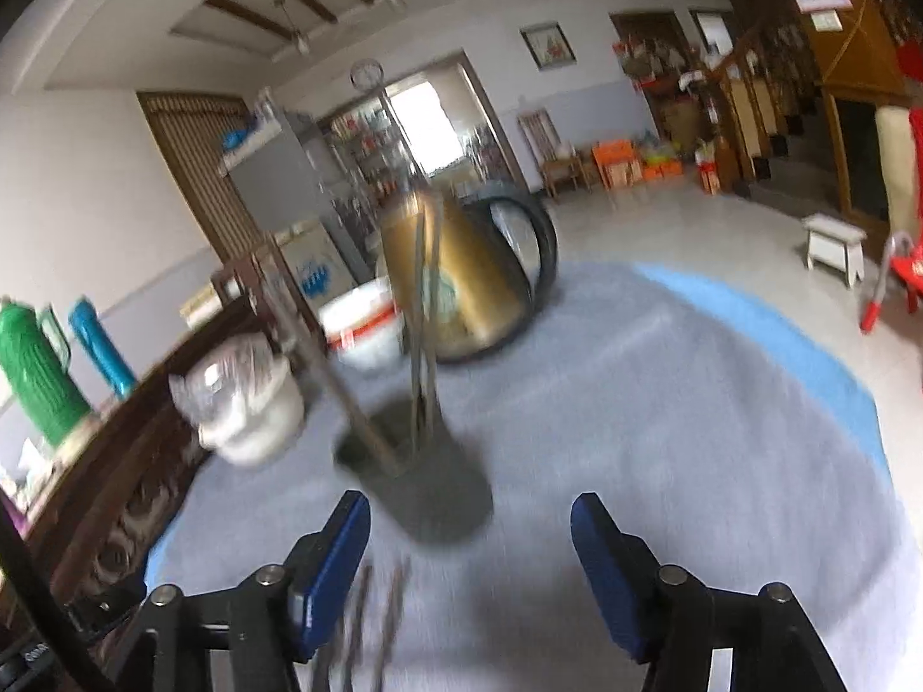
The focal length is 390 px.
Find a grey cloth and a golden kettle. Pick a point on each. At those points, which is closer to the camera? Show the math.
Grey cloth: pixel (627, 397), depth ≈ 31.9 cm
Golden kettle: pixel (486, 299), depth ≈ 42.5 cm
Depths: 31.9 < 42.5
Closer: grey cloth
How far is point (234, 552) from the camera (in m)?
0.371
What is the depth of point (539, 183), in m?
3.962
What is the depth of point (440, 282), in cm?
40.7
